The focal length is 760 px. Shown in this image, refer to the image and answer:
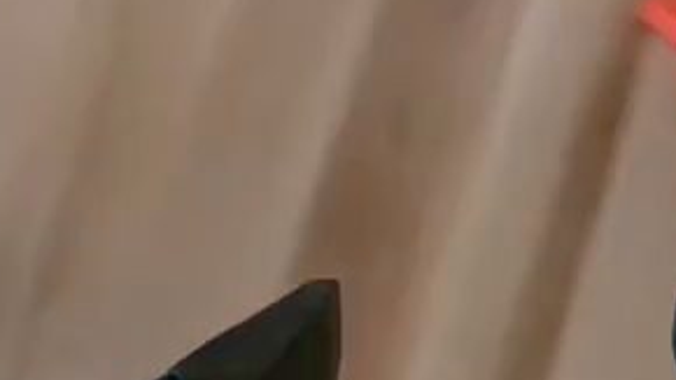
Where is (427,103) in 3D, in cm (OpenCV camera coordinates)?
(2.9, -2.7, 23.8)

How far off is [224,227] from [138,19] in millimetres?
69

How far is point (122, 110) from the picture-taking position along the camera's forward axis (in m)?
0.242

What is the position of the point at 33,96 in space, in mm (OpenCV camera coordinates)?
(-90, -28, 244)

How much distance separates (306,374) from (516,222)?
16.1cm

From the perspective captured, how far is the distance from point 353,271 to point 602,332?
0.081m

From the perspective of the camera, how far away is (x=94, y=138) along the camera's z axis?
0.242 metres

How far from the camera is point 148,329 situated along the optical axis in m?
0.238

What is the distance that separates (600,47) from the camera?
236 mm

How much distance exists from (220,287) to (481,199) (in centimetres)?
8.5

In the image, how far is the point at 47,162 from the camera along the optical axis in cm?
24.2

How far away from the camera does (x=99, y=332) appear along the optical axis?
23.9 cm

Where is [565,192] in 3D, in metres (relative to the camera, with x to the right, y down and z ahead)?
(0.073, 0.001, 0.234)

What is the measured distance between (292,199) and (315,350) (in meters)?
0.150

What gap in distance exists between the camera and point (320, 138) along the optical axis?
23.9 centimetres

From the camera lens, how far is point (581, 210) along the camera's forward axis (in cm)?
23.3

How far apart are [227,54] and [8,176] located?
0.244ft

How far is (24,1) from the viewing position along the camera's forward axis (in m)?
0.246
